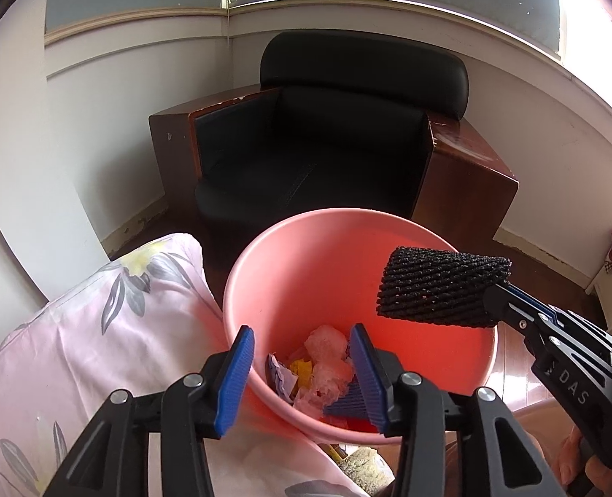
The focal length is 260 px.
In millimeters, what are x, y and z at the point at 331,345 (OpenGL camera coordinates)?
(34, -129, -329)

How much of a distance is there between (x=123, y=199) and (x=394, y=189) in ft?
3.510

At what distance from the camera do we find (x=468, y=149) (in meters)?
0.420

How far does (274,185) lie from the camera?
0.634m

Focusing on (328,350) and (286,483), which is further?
(328,350)

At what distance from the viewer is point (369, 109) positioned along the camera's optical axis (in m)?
0.796

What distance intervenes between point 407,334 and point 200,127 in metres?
0.649

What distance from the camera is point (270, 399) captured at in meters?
0.125

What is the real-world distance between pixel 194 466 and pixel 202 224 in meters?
0.737

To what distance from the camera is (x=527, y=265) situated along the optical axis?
987mm

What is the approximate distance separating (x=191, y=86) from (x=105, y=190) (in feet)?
2.098

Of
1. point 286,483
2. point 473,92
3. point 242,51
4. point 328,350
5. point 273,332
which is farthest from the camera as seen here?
point 242,51

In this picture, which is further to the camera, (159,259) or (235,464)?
(159,259)

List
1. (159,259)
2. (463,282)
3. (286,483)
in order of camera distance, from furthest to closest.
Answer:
(159,259), (463,282), (286,483)

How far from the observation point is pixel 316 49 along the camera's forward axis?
78.9 centimetres

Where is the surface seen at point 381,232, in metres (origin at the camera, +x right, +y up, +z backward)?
(0.083, 0.018, -0.276)

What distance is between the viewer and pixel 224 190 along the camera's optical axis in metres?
0.632

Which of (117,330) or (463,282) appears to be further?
(117,330)

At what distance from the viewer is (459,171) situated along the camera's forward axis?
38.3 cm

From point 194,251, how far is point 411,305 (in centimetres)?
24.8

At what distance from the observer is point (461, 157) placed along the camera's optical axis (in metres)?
0.371

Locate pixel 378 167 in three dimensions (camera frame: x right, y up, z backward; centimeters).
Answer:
(22.4, 25.2, -75.9)

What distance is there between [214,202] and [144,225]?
663mm
